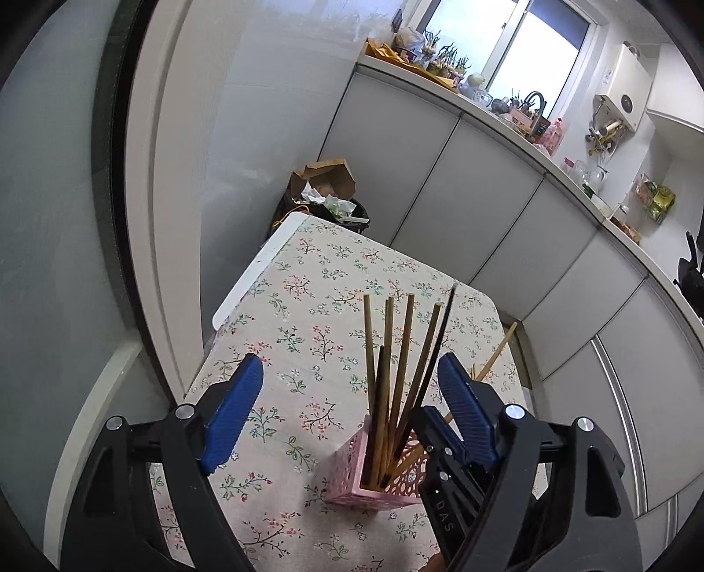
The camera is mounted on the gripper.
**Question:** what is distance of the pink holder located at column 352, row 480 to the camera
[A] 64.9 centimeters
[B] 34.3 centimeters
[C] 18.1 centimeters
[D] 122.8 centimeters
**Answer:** [C] 18.1 centimeters

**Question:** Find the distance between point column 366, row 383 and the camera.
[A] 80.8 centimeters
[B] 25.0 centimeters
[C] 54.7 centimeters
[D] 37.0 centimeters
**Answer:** [D] 37.0 centimeters

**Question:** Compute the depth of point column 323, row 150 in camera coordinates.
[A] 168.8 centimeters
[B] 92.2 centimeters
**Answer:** [B] 92.2 centimeters

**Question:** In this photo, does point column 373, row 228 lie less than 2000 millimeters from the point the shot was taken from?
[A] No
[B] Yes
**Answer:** [B] Yes

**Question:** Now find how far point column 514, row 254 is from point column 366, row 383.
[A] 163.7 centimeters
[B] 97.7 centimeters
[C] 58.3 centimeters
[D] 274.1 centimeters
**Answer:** [B] 97.7 centimeters

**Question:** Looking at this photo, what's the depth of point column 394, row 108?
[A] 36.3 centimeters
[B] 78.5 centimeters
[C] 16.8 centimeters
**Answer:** [B] 78.5 centimeters

